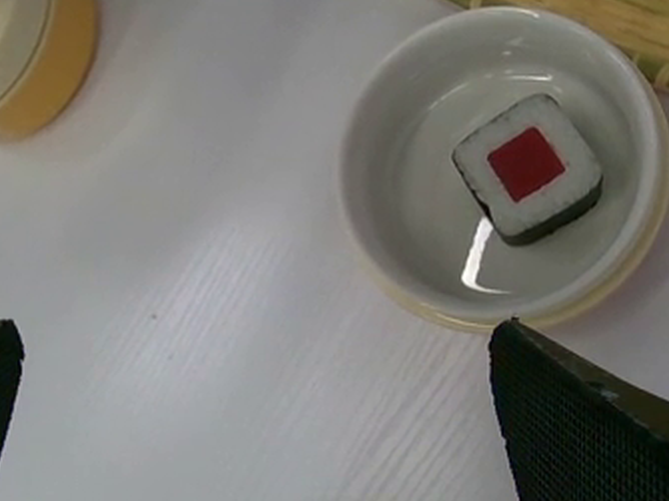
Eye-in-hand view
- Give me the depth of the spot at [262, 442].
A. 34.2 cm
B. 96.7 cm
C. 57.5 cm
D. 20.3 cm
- A
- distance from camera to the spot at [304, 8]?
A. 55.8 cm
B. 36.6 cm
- B
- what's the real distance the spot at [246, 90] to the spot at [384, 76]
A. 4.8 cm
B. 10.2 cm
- B
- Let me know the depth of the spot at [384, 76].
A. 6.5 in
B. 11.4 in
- B
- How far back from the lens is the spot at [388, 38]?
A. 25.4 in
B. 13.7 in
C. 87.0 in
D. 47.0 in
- B
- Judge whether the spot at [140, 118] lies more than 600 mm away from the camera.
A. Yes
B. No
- B
